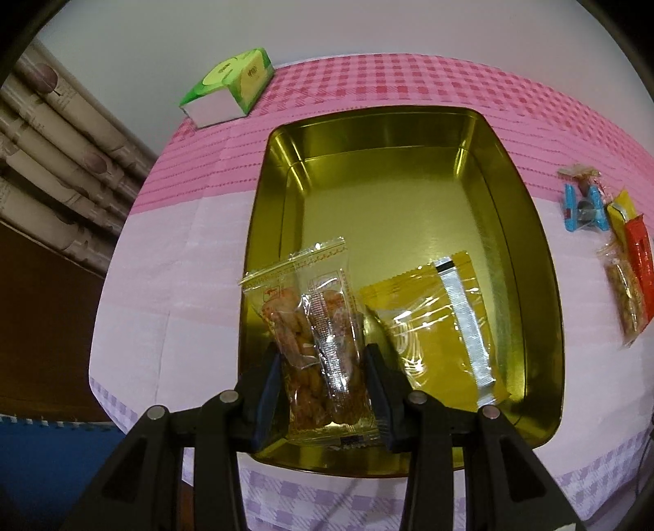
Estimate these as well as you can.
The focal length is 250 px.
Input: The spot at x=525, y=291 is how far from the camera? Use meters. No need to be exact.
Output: 0.13
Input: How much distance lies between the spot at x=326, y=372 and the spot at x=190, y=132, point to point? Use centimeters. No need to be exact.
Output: 40
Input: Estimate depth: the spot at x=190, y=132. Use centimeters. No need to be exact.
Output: 31
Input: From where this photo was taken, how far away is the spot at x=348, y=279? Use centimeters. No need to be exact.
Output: 12
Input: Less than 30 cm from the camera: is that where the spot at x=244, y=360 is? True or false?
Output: true
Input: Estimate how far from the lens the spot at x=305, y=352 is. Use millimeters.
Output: 109
